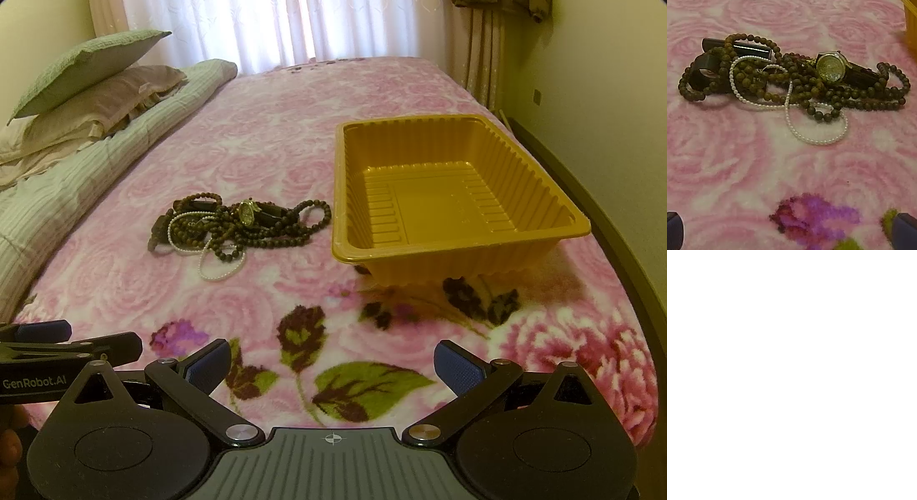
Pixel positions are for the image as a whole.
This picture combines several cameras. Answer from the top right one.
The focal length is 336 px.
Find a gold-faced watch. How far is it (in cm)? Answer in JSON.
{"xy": [830, 65], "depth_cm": 32.6}
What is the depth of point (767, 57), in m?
0.340
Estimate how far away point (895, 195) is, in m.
0.247
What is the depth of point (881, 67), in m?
0.350
